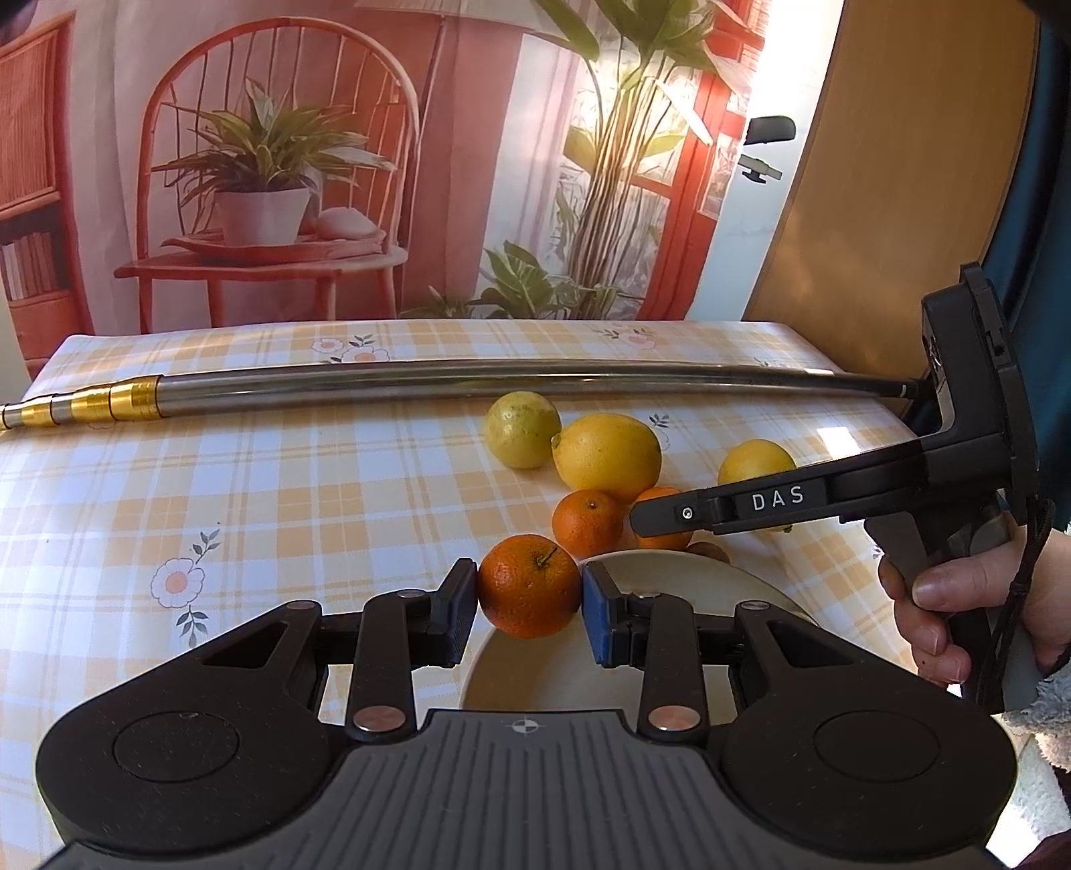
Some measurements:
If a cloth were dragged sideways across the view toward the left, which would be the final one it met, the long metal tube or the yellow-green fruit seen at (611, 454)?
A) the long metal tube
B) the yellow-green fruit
A

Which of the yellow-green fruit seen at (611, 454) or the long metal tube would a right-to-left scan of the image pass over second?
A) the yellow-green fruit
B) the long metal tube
B

